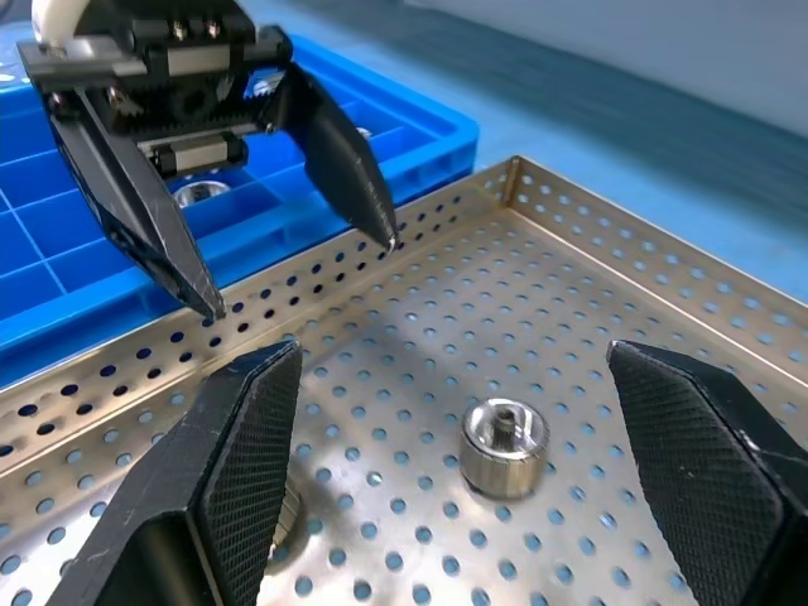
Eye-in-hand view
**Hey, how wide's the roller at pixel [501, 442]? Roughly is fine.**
Approx. 3 centimeters

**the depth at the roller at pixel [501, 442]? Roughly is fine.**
Approx. 20 centimeters

